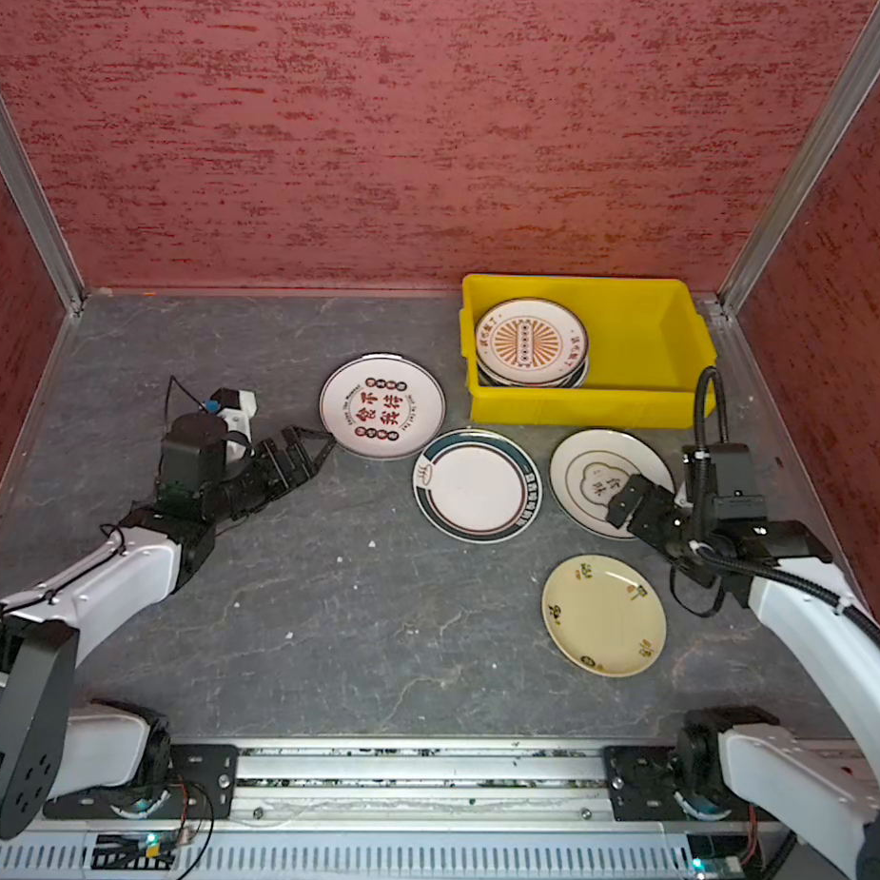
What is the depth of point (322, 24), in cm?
90.3
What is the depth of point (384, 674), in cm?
83.1
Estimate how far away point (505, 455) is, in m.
1.03
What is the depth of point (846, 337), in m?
1.00
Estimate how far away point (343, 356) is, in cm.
115.0
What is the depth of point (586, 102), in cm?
99.3
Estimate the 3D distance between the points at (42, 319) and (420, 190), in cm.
68.2
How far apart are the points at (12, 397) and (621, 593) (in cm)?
94.7
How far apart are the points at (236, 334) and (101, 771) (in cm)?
72.2
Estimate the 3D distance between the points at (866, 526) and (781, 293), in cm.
40.4
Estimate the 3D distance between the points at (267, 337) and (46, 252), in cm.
41.3
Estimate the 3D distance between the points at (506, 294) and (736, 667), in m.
0.62
